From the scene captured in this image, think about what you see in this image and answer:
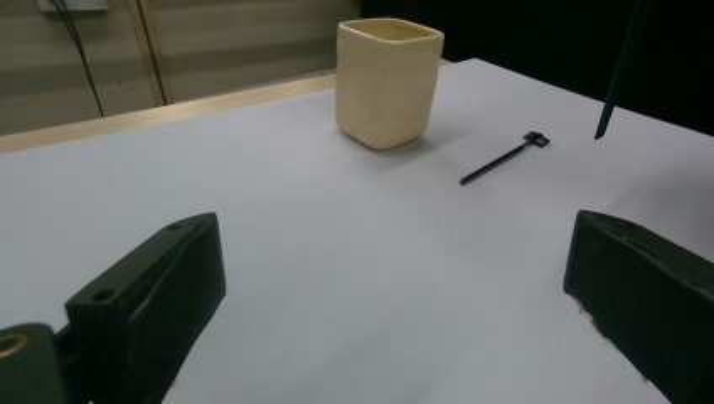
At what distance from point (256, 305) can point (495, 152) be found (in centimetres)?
29.7

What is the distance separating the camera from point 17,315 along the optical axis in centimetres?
20.3

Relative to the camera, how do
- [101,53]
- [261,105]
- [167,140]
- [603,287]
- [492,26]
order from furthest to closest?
[101,53] > [492,26] > [261,105] > [167,140] > [603,287]

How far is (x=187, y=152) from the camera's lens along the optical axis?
353mm

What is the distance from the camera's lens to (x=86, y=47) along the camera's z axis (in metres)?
1.154

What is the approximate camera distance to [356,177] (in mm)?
338

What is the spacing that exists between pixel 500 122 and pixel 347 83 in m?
0.216

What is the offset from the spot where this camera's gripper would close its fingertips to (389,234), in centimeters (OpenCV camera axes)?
(1.5, 1.8, 16.5)

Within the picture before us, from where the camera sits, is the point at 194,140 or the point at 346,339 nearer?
the point at 346,339

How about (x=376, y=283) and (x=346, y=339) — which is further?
(x=376, y=283)

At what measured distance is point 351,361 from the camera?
0.645 feet

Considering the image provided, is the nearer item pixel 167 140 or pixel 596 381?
pixel 596 381

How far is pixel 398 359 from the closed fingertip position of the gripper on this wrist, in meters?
0.117

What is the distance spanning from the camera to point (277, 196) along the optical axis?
1.007 feet

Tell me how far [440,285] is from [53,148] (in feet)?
1.208

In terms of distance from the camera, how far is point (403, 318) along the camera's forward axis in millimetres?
220

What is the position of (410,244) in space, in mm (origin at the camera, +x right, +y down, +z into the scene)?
(39, 32, 272)

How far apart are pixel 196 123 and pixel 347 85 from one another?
0.176 meters

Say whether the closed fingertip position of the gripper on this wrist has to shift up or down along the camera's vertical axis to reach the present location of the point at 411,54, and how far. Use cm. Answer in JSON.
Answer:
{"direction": "up", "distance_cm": 13.8}

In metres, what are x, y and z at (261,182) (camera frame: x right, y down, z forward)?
(-0.084, -0.017, 0.322)

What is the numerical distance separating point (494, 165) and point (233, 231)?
0.843 feet

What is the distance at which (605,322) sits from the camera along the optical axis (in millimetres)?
77

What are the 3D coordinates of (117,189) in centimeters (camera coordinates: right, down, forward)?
(-19.9, -1.1, 30.0)

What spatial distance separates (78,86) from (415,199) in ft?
4.417

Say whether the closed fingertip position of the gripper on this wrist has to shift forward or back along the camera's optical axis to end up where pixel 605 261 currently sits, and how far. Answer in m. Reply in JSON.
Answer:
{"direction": "back", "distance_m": 0.037}

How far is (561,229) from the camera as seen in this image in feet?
0.978

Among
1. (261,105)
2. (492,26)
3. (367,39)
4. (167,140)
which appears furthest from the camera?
(492,26)
